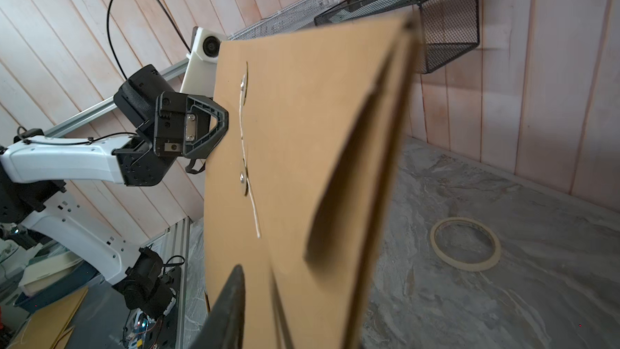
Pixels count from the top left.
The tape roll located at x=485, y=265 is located 42.9 cm from the end effector's fingertips.
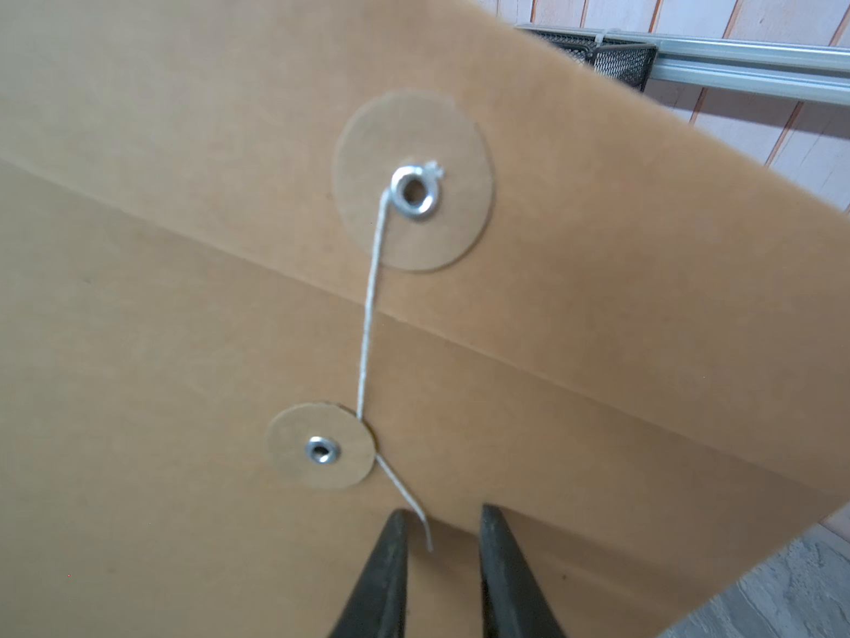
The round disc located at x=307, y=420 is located 4.6 cm from the end effector's fingertips.
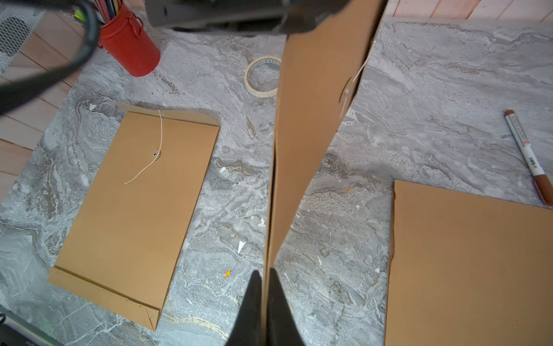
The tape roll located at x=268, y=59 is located 43.4 cm from the end effector's fingertips.
